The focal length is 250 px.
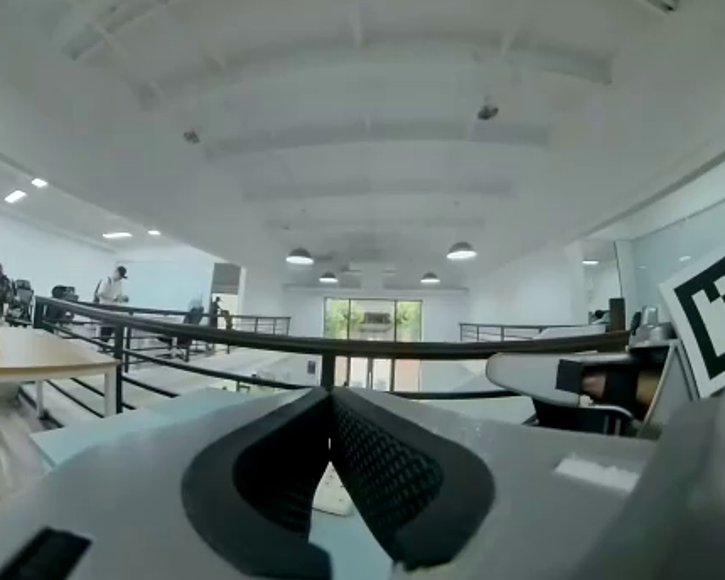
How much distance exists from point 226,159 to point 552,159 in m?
5.561

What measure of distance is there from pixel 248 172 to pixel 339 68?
108.56 inches

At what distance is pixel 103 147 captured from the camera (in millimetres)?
1824

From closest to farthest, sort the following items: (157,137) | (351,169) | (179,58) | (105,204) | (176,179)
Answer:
(179,58) < (105,204) < (157,137) < (176,179) < (351,169)

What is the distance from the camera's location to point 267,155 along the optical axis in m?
3.689

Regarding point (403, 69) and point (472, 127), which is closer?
point (403, 69)

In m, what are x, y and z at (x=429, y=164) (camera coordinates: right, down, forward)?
(1.170, -2.093, 3.956)

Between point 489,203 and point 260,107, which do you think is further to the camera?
point 489,203

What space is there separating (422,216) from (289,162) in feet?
10.582

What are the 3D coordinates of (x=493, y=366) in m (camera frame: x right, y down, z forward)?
(0.098, 0.058, 0.182)

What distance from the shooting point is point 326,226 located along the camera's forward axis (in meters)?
6.096

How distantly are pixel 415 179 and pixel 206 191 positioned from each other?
3818 mm

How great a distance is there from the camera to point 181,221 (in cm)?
346.6

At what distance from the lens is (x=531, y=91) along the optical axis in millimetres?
2254

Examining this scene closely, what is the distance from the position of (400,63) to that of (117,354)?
3.584 m

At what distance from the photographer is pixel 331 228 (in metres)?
6.195

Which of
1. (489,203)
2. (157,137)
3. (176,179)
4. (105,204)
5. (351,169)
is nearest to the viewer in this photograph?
(105,204)

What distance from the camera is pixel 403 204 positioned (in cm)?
515.1

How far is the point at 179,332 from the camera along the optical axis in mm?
1203

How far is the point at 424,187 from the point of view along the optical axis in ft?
15.184

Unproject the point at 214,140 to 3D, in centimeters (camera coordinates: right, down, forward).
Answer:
(-228.9, -231.9, 315.4)

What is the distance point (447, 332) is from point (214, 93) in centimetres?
721.0

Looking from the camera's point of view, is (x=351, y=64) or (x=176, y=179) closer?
(x=351, y=64)
